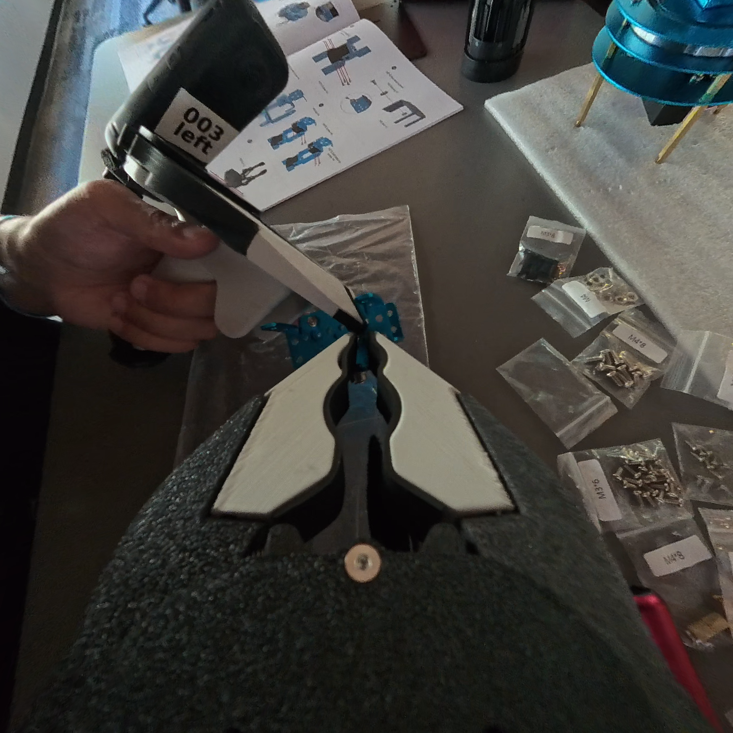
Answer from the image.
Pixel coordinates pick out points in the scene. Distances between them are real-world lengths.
measured distance point (664, 323) to point (65, 365): 43.8 centimeters
point (420, 696) observed depth: 3.9 centimeters
point (664, 323) z-depth: 19.5 centimeters
more remote of point (225, 250) and point (118, 404): point (118, 404)
point (561, 486)-point (438, 627) closer to camera: point (438, 627)
est. distance point (420, 696) to point (561, 486): 4.9 centimeters
